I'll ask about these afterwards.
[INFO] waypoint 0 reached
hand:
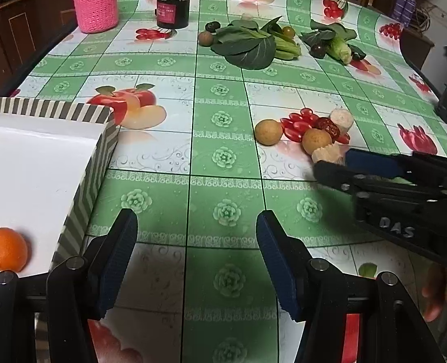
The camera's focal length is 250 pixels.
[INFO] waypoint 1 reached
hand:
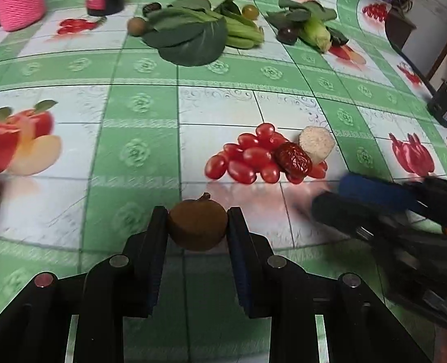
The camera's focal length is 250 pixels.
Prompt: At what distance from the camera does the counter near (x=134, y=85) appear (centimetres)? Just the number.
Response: 19.4

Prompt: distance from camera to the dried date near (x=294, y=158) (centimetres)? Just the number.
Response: 17.0

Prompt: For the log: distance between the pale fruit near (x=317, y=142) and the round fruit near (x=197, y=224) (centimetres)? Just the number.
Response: 11.4

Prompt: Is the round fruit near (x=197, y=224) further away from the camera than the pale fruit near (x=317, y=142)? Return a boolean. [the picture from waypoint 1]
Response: False

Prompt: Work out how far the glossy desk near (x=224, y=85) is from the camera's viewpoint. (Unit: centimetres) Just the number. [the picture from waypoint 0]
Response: 27.6

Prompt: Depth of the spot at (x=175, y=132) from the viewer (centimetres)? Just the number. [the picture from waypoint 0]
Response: 22.3

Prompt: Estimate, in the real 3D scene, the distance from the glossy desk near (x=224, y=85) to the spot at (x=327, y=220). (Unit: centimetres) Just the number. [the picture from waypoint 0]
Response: 18.6

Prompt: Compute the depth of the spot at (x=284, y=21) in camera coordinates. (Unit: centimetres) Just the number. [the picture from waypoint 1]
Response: 28.6

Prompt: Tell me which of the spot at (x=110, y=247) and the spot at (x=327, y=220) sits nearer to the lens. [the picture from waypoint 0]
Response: spot at (x=110, y=247)

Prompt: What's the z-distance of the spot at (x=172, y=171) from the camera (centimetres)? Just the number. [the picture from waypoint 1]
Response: 16.1

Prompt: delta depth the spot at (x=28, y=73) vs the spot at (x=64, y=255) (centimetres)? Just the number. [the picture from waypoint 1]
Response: 6.2

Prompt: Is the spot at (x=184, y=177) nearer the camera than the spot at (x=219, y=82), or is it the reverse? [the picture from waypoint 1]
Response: spot at (x=184, y=177)

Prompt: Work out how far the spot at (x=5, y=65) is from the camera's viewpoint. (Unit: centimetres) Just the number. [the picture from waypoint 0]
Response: 85.5

